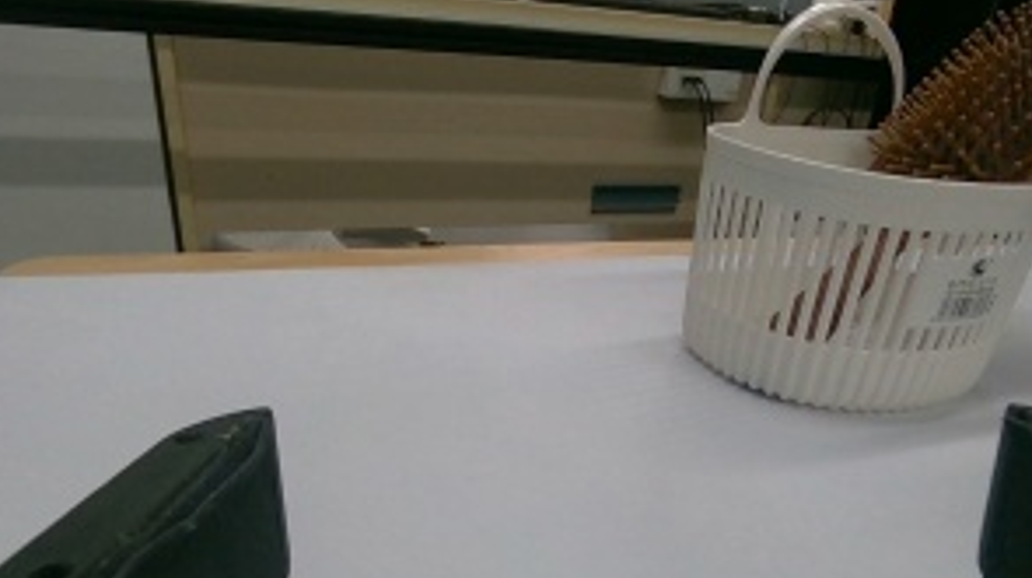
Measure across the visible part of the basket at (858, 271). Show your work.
Physical size: about 15.3 cm
Opposite edges: (707, 134), (995, 344)
Apparent size = sqrt((995 - 707)^2 + (344 - 134)^2) = 356 px
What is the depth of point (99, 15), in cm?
88.8
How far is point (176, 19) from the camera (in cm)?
92.1
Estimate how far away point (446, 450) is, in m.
0.273
